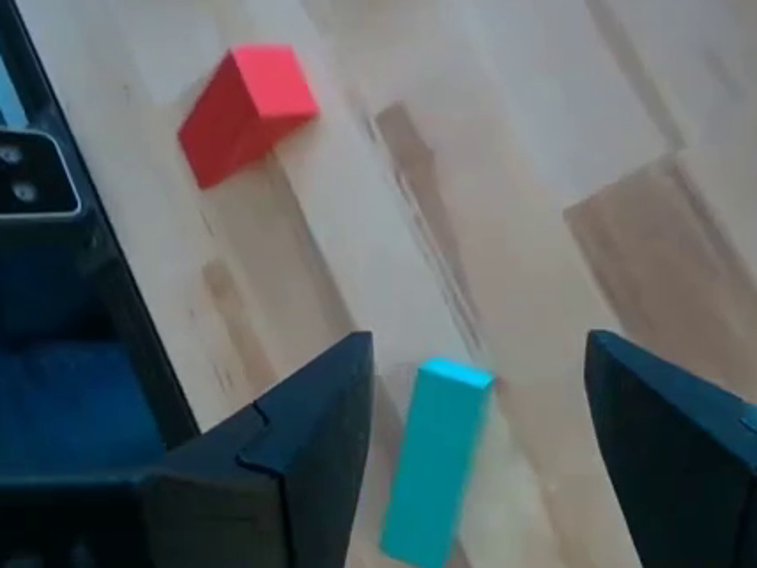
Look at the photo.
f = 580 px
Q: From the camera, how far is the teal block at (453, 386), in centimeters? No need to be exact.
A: approximately 20 cm
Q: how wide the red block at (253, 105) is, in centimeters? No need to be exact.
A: approximately 3 cm
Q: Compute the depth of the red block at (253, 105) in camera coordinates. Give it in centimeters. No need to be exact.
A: approximately 20 cm
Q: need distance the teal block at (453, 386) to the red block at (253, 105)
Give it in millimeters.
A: approximately 121 mm
